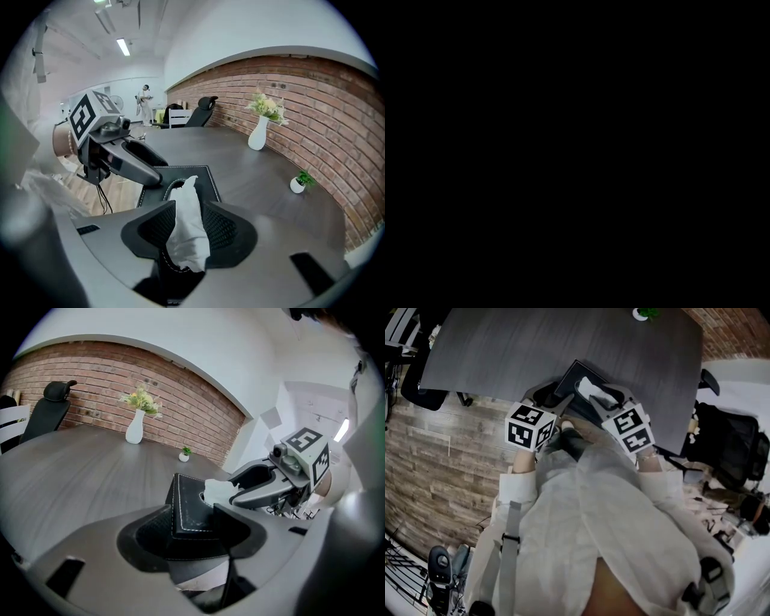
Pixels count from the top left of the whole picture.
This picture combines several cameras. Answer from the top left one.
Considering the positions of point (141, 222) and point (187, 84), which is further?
point (187, 84)

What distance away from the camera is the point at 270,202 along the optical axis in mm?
213

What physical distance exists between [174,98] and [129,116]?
2.411m

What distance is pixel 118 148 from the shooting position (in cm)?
10.6

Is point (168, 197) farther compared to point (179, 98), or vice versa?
point (179, 98)

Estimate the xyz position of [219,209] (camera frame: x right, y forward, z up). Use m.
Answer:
(0.028, 0.082, -0.053)

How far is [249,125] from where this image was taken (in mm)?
689

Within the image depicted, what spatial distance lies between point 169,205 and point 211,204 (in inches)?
1.91

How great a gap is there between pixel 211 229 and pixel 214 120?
1203 millimetres

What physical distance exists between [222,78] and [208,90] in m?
0.299

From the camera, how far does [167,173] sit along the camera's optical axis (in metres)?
0.171

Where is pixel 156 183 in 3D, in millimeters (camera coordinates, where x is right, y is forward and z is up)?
(-55, 135, -42)

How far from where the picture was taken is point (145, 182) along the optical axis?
126 mm

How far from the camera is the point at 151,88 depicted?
3.225 meters

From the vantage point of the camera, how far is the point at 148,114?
10.950 ft

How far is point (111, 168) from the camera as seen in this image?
0.329 ft

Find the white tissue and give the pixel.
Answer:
(182, 191)

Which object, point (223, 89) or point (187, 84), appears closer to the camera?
point (223, 89)
